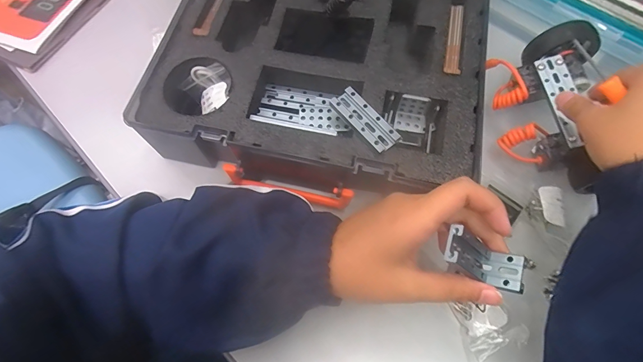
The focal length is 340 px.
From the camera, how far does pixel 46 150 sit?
733 millimetres

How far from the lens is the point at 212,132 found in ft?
0.926

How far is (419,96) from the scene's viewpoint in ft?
0.970

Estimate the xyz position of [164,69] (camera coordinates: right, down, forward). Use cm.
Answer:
(-15.0, -10.6, 31.6)

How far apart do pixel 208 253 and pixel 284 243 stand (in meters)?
0.054

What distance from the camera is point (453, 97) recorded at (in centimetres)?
29.8

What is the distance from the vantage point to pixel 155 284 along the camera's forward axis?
0.236 meters

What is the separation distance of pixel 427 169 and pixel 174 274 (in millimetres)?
207

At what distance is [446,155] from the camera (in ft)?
0.916

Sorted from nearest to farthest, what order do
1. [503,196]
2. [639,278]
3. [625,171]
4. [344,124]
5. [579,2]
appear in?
[639,278]
[625,171]
[344,124]
[503,196]
[579,2]

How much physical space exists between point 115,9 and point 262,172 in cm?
34.9

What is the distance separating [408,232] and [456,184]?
0.139ft

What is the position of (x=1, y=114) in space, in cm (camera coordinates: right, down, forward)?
(-83.4, -17.3, 85.3)

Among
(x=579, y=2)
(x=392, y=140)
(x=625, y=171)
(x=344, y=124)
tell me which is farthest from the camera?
(x=579, y=2)

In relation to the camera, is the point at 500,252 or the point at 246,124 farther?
the point at 246,124

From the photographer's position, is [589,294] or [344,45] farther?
[344,45]

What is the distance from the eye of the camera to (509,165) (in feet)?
1.179

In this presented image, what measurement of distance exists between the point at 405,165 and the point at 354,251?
0.091 meters

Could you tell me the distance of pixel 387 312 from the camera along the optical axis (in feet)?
0.965

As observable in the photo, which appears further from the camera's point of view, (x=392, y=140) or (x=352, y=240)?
(x=392, y=140)

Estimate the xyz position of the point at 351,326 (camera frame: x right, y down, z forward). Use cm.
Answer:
(2.5, 12.3, 28.9)

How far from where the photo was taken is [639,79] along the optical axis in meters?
0.238

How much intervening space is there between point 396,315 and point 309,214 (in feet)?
0.383
